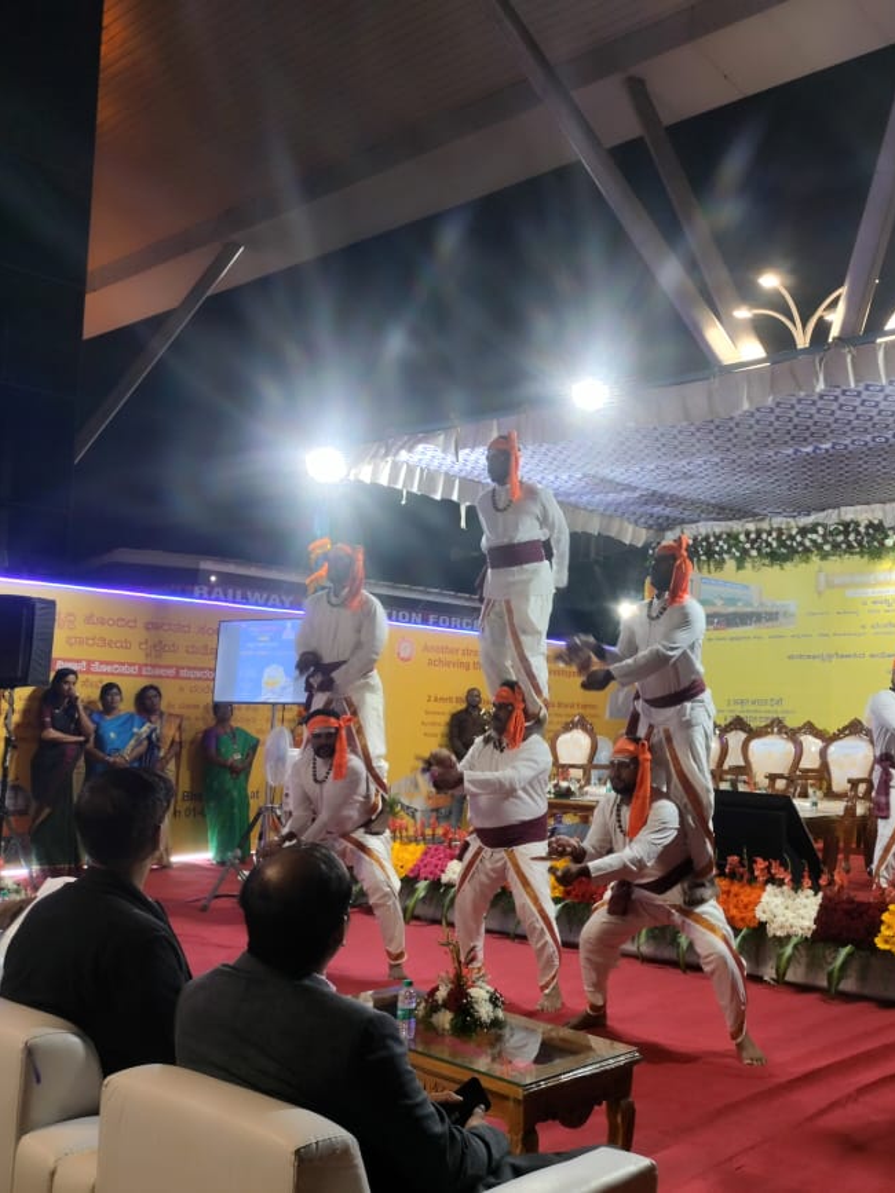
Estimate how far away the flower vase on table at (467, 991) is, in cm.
340.0
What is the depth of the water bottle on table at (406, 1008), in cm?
338.7
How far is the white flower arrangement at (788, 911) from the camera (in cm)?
571.9
